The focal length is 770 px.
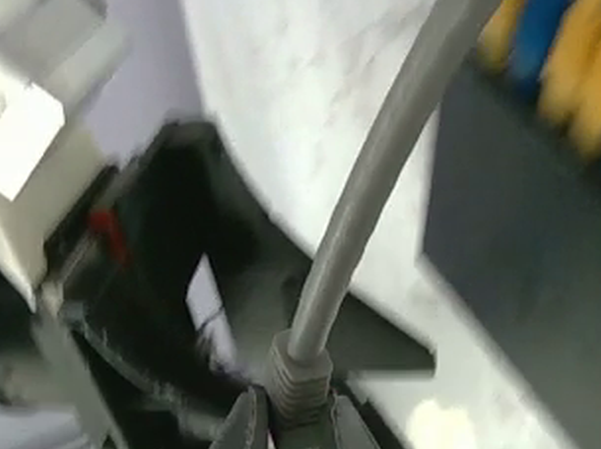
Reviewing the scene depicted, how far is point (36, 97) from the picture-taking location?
0.185 metres

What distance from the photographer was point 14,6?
189 mm

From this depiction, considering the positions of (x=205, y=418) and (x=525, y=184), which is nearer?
(x=205, y=418)

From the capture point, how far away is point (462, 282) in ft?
0.961

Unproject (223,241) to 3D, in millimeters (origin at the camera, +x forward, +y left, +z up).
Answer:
(269, 27, -6)

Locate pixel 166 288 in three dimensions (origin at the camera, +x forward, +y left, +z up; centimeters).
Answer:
(24.7, 4.3, -2.1)

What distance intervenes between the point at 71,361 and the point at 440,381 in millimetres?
263

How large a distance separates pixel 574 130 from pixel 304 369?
128 millimetres

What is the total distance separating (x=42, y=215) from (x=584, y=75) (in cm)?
15.2

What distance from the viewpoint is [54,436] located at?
35.02 inches

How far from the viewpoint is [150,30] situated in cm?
73.4

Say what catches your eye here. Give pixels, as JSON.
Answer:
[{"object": "grey cable", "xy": [414, 125]}]

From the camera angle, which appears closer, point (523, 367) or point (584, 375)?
point (584, 375)

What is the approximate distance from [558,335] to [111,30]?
0.529ft

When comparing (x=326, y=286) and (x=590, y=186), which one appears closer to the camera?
(x=326, y=286)

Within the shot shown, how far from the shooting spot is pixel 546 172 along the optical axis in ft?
0.727

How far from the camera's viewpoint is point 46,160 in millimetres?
215

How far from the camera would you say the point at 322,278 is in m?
0.117
